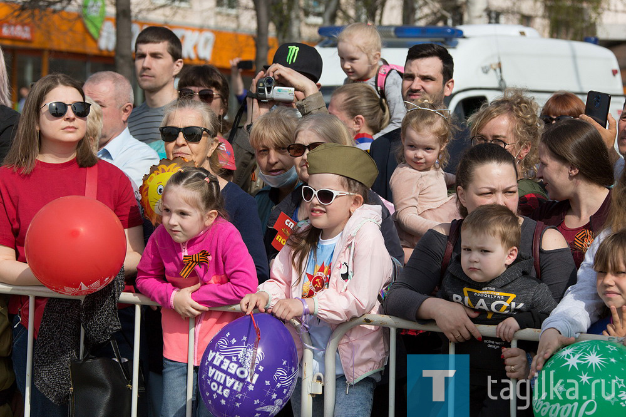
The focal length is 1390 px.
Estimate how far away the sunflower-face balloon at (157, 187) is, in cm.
735.5
